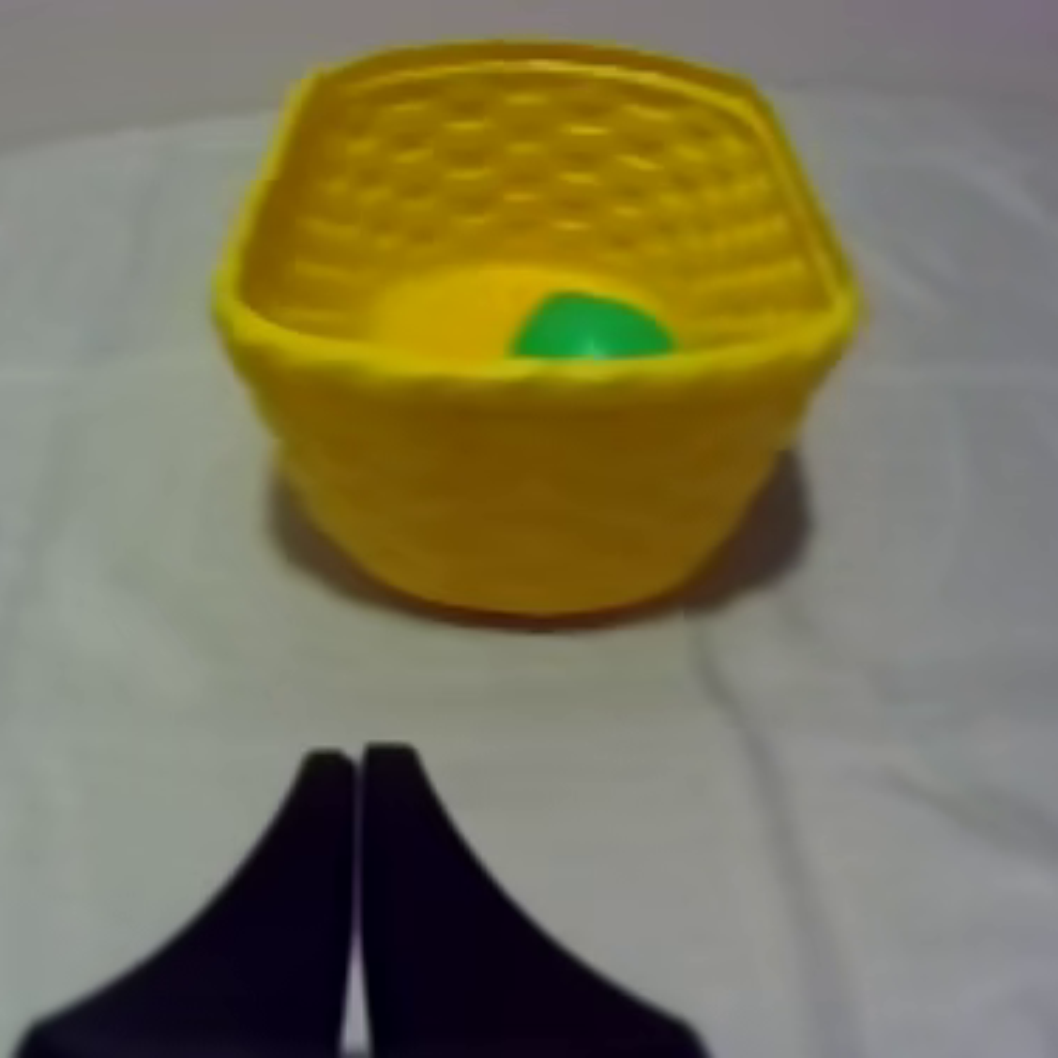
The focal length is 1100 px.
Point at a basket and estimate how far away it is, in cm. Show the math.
Position in the image: (552, 485)
Edges: (216, 317), (851, 342)
Span in the image = √((851 − 216)² + (342 − 317)²) = 635 px
Real span ≈ 16.7 cm
Distance from the camera = focal length × real span / span in the image = 1100 × 16.7 / 635 = 28.9 cm
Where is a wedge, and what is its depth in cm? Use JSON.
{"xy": [589, 327], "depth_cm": 36.6}
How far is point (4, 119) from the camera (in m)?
0.586
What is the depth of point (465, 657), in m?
0.329
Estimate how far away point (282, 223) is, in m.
0.346
